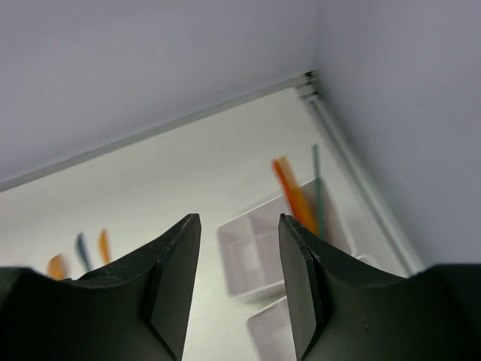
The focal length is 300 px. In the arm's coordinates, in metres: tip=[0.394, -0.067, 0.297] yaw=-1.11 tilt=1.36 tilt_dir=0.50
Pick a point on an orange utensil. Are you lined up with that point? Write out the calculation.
Orange utensil: pixel (295, 196)
Spot straight below the gripper: (273, 286)
Error right in the image: about 0.033 m
Error up in the image: about 0.092 m
Image right, in the arm's axes = (cos(yaw), sin(yaw)) = (cos(-1.11), sin(-1.11)) = (0.445, -0.896)
Image up, in the arm's axes = (-sin(yaw), cos(yaw)) = (0.896, 0.445)
Move = error right * image right + error up * image up = 0.033 * (0.445, -0.896) + 0.092 * (0.896, 0.445) = (0.097, 0.011) m
Goal = tip + move = (0.394, -0.067) + (0.097, 0.011) = (0.491, -0.056) m
Distance to move = sqrt(0.097^2 + 0.011^2) = 0.098 m
Lined up (within 0.02 m)? 0.098 >= 0.02, so no
